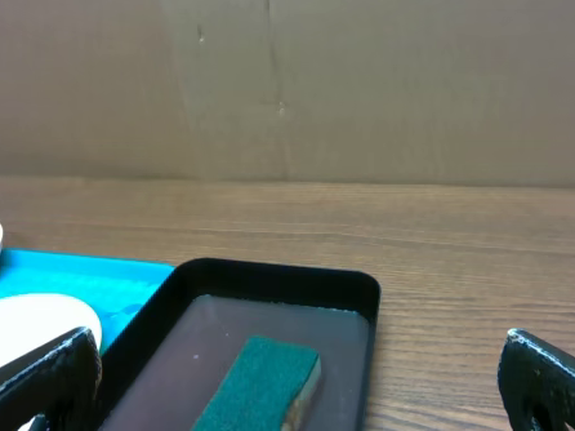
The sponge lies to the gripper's left.
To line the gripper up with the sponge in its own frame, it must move 15.7 cm down.
